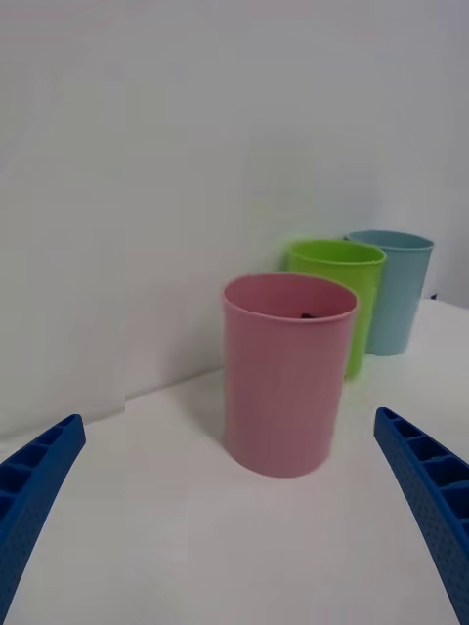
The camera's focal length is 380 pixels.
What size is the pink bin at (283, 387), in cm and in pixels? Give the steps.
Physical span ≈ 26.7 cm
Edges: (290, 273), (290, 476)
Span in pixels = 476 - 273 = 203 px
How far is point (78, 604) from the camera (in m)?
0.35
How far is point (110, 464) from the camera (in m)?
0.51
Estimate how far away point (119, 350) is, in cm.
59.2
